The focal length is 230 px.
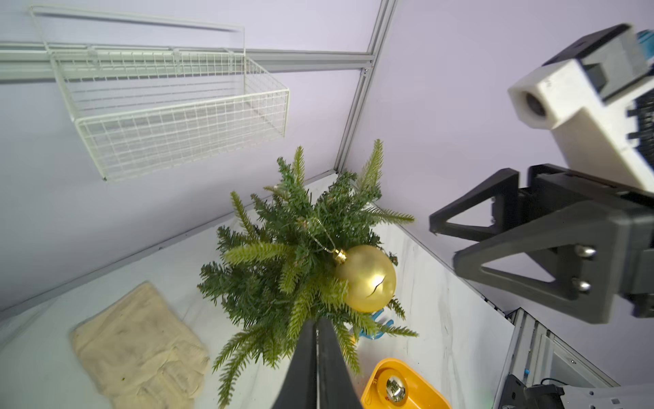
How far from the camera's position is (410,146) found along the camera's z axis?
0.734m

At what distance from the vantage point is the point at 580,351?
597mm

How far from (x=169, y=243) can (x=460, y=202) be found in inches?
25.16

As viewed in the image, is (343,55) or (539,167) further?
(343,55)

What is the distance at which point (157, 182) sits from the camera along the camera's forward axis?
493mm

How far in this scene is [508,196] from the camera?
0.200m

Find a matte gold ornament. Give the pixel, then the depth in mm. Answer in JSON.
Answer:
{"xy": [366, 278], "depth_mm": 200}

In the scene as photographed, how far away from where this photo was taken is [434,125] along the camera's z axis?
663mm

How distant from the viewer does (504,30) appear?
0.499 metres

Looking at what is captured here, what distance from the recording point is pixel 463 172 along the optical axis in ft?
2.132

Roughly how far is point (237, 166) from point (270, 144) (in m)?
0.110

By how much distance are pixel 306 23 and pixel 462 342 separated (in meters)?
0.793

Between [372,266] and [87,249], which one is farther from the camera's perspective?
[87,249]

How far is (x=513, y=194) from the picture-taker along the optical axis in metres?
0.199

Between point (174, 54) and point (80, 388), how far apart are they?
527 mm

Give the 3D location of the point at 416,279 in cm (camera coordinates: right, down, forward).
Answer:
(26.9, 21.0, 65.7)

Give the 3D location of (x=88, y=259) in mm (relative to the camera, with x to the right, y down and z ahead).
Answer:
(-494, 116, 484)

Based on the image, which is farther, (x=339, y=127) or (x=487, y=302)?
(x=339, y=127)
